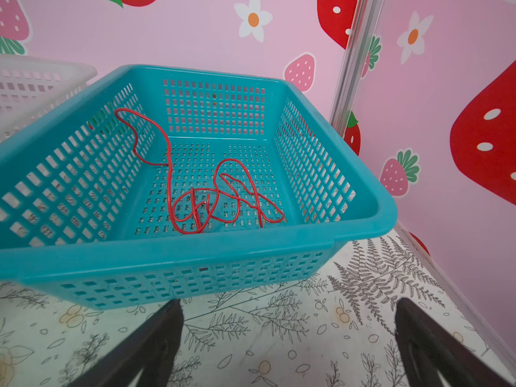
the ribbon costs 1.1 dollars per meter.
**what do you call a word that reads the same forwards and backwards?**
a palindrome

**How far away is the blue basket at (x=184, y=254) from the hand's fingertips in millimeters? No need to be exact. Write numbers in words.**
Fifty-three millimetres.

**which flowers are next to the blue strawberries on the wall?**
the strawberries on the wall aren't blue, they're red and pink, and the flowers near them are white with orange centers.

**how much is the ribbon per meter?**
it's 1.1 dollars per meter.

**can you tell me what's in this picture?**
a teal plastic basket with a tangled red cord in it sits on a leaf-patterned surface, with a white basket beside it and pink strawberry-print walls behind.

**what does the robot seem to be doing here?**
probably picking up or placing a red cord

